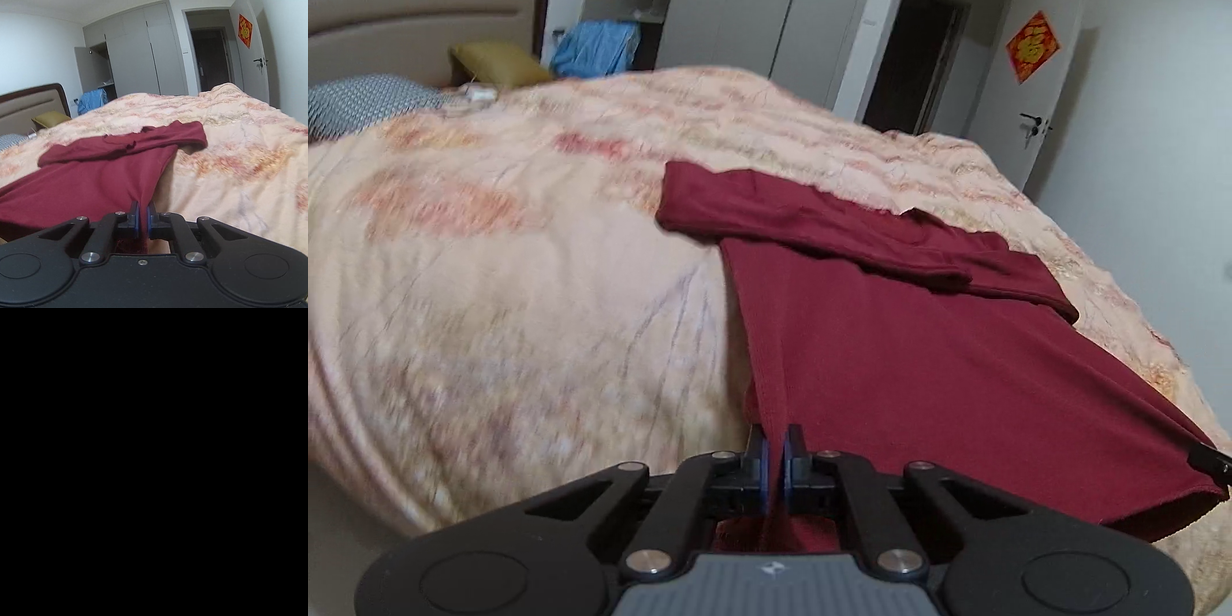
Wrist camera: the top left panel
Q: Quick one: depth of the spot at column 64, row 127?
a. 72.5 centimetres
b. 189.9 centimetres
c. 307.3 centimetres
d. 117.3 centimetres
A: d. 117.3 centimetres
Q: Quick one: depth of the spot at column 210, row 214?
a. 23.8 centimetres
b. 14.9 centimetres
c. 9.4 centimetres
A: a. 23.8 centimetres
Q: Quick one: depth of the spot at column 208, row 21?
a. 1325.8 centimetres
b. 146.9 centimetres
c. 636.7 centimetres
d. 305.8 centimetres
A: d. 305.8 centimetres
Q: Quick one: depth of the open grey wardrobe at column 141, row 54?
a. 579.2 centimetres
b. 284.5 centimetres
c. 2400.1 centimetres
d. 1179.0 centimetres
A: b. 284.5 centimetres
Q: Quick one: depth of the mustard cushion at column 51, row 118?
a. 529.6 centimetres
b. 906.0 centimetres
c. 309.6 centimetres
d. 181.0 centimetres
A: d. 181.0 centimetres
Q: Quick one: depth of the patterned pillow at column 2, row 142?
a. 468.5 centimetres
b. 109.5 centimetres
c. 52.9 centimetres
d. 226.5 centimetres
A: b. 109.5 centimetres
